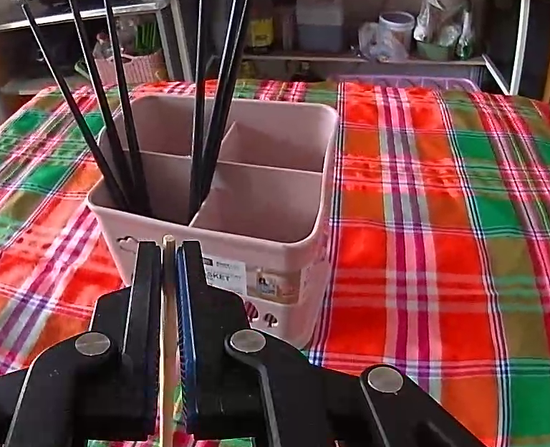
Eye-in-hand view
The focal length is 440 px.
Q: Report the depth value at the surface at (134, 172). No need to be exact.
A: 28 cm
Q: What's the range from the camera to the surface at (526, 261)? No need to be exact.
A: 34 cm
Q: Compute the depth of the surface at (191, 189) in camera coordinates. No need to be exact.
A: 26 cm
